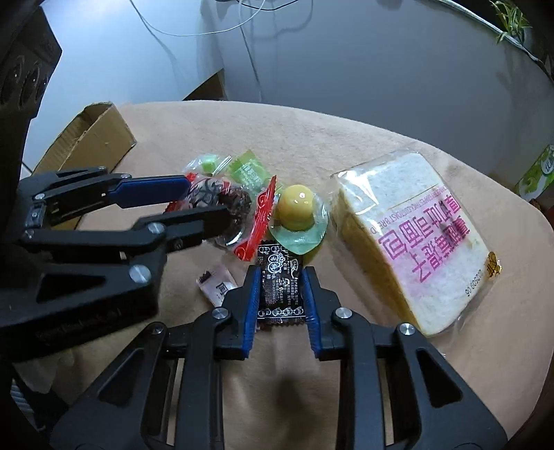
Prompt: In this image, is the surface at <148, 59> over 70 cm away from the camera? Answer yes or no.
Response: No

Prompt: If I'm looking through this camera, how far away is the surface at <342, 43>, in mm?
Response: 375 mm

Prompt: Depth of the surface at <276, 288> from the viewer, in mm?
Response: 114 mm

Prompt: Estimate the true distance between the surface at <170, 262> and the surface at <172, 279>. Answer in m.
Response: 0.013 m

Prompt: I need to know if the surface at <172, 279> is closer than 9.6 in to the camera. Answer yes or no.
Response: Yes

